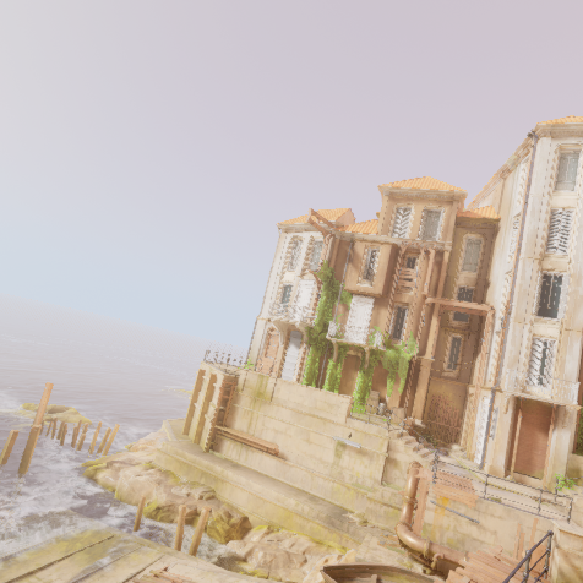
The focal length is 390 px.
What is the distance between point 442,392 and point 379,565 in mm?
14448

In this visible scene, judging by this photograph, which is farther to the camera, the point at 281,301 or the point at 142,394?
the point at 142,394

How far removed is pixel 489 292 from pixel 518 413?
9265 millimetres

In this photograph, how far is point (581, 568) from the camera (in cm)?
734

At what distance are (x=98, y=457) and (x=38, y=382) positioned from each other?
32.0 meters

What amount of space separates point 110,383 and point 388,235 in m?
55.6

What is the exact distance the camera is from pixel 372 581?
14688 mm

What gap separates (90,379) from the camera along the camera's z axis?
2613 inches

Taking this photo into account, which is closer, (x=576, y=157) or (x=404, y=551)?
(x=404, y=551)

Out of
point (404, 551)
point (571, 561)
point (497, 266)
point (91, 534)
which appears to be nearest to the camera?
point (571, 561)

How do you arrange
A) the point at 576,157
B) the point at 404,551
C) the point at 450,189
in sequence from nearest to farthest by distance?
the point at 404,551 < the point at 576,157 < the point at 450,189

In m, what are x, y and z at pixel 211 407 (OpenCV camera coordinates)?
(-5.40, 7.95, 26.86)

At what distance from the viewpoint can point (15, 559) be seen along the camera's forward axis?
15927 mm

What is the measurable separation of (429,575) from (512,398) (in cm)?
1012

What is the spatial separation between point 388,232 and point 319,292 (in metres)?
7.00

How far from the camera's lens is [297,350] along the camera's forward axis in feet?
99.5

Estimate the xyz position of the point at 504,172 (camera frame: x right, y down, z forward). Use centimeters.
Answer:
(1584, -882, 2858)

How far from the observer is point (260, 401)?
82.4 ft

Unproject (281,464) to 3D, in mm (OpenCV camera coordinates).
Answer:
(-561, 10312, 22998)

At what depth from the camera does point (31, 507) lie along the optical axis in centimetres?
2174

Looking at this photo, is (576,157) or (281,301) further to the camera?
(281,301)

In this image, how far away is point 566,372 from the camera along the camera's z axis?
19889mm

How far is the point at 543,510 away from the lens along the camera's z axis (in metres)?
14.7
